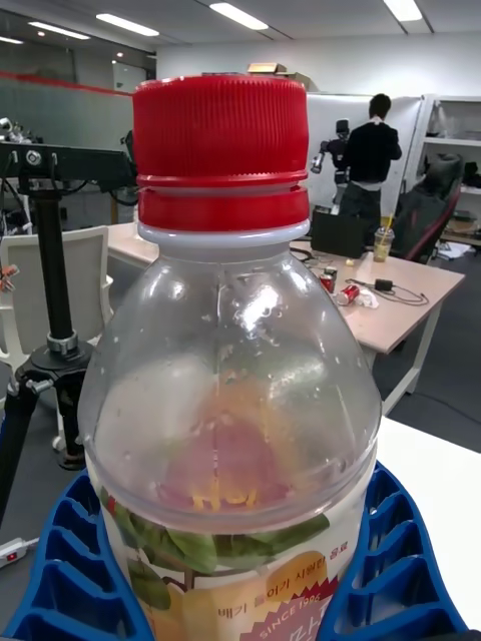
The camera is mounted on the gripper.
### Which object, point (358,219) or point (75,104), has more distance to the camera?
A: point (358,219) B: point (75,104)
B

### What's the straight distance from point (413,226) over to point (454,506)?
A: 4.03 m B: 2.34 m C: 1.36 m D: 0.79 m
B

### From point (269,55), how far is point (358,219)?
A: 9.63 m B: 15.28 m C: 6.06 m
C

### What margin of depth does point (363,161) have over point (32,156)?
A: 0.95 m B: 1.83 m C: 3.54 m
C

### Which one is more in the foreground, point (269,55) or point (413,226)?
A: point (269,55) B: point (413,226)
B

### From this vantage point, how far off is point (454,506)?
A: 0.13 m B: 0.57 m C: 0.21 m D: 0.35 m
B

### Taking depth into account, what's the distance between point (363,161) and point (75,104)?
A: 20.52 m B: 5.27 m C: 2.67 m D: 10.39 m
B

